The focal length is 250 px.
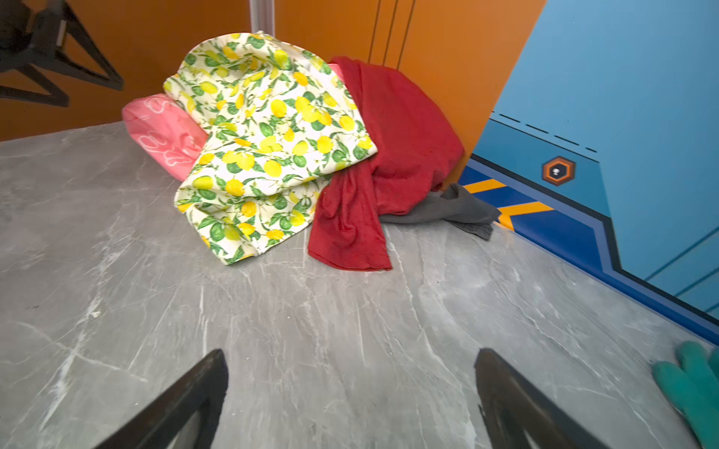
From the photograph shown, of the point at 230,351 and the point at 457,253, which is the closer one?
the point at 230,351

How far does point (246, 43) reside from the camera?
344mm

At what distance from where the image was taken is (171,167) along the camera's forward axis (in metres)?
0.360

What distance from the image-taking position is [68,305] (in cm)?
24.6

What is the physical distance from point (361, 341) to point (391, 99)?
0.372 meters

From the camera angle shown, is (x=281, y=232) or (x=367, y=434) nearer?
(x=367, y=434)

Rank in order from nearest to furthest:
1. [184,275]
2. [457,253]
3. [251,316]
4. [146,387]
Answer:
1. [146,387]
2. [251,316]
3. [184,275]
4. [457,253]

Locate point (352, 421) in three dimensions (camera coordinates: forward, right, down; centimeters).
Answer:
(22.0, 0.1, 16.8)

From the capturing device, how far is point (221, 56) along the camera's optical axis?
0.371 meters

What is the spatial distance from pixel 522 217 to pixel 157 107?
0.620 meters

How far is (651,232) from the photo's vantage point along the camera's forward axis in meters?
0.379

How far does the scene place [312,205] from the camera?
0.367m

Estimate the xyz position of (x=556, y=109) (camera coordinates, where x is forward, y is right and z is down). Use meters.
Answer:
(0.393, 0.320, -0.157)

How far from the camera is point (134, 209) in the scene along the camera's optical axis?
0.348 m

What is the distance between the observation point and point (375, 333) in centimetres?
28.0

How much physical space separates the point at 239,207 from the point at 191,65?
0.731ft

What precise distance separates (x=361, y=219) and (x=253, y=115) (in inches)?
8.12
